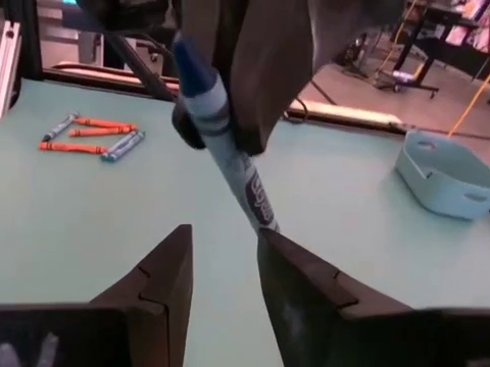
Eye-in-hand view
The horizontal and vertical correction to target the blue-grey crayon at (202, 92) is 0.010 m to the left and 0.049 m up.
The forward offset of the orange-red crayon at (94, 149) from the gripper's fingertips along the tool axis is 0.327 m.
Measured sideways from the fingers, the position of the blue crayon at (114, 154) is 0.120 m to the left.
With respect to the fingers, the orange-red crayon at (94, 149) is located on the left.
